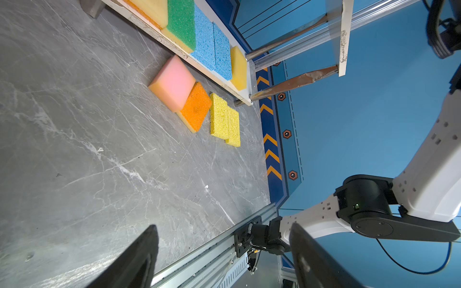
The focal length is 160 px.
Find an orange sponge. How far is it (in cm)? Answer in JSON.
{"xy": [197, 105], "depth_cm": 41.0}
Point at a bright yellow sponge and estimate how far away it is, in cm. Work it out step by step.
Position in the image: (220, 110)
Edges: (219, 97), (219, 137)
Span in the image = 137 − 97 = 40 px
True span ≈ 12.5 cm
Distance from the camera = focal length × true span / span in the image = 160 × 12.5 / 40 = 50.0 cm
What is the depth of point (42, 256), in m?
0.180
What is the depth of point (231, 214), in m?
0.496
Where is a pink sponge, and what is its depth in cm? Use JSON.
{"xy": [173, 82], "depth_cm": 34.0}
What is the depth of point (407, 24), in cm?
62.7
